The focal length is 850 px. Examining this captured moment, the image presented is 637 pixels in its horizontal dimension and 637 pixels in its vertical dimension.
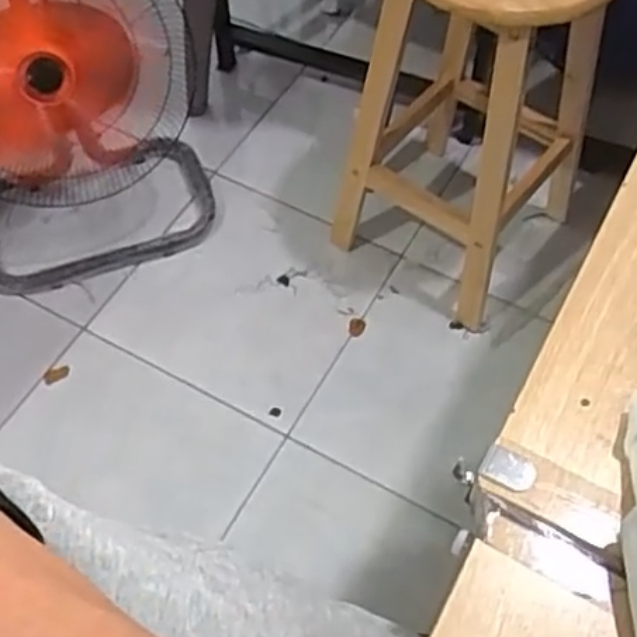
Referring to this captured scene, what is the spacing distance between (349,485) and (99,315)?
0.542m

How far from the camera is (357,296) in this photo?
1.517 meters

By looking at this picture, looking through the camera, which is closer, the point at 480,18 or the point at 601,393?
the point at 601,393

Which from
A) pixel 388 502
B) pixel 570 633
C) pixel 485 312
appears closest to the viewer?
pixel 570 633

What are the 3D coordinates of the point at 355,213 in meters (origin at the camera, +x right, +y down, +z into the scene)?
(0.067, -0.192, 1.535)

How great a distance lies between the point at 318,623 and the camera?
0.469m

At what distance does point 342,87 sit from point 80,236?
2.061ft

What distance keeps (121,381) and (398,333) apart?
0.480 m

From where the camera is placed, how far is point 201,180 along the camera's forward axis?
1.638 m

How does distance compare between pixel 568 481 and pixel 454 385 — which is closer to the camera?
pixel 568 481

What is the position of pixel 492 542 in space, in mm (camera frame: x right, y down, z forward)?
(91, 116, 444)

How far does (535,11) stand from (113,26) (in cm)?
102.0

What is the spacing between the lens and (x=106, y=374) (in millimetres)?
1441

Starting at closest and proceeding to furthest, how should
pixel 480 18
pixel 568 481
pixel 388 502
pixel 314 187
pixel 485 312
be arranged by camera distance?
pixel 568 481, pixel 480 18, pixel 388 502, pixel 485 312, pixel 314 187

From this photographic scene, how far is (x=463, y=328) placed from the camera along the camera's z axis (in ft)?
4.859

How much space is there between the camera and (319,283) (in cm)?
154.1

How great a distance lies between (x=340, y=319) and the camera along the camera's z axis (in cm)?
150.3

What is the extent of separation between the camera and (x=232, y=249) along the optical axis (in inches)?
62.51

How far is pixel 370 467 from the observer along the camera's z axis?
136.0 cm

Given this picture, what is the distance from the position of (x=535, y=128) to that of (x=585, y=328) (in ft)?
3.392

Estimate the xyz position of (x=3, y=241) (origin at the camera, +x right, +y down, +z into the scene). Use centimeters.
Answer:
(-59.5, -14.7, 160.9)

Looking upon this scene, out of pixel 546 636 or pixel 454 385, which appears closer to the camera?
pixel 546 636

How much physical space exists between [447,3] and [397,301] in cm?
60.4
